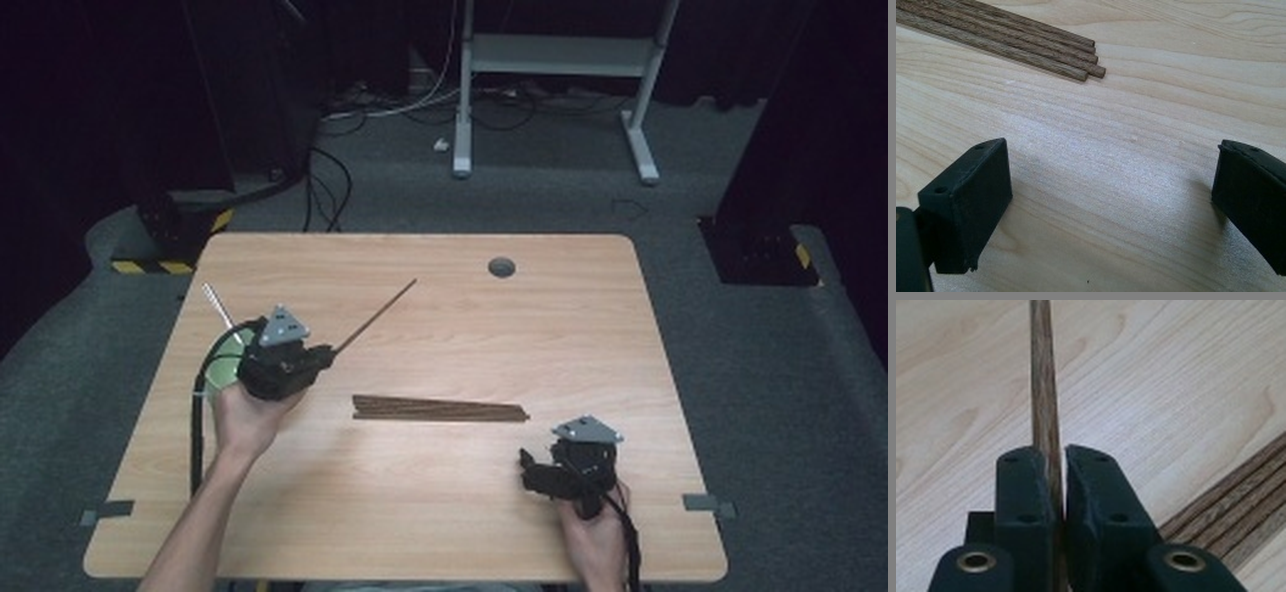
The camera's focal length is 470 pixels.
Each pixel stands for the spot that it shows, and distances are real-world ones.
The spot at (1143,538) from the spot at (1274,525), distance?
approx. 17.1 cm

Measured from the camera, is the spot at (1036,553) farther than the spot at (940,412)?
no

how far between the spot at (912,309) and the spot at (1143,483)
approx. 18.8 cm

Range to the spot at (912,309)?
approx. 29.9 cm

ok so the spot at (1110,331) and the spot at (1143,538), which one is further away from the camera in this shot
the spot at (1110,331)

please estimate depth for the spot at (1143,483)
approx. 24.3 cm

